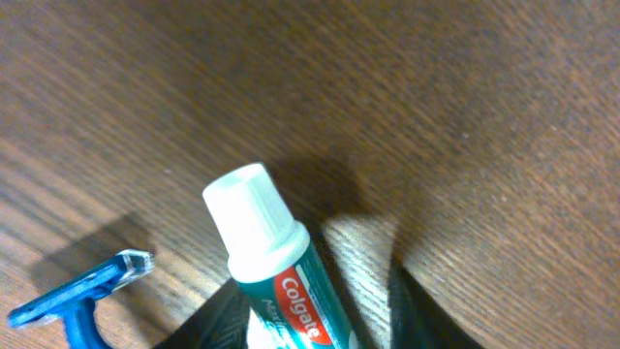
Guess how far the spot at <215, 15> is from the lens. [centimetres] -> 7.9 centimetres.
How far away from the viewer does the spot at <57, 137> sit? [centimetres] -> 8.7 centimetres.
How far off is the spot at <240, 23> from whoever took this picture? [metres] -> 0.079 metres.
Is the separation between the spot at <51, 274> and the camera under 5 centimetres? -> No.
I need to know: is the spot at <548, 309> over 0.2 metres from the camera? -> No.
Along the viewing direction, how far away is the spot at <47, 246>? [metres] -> 0.097 metres.
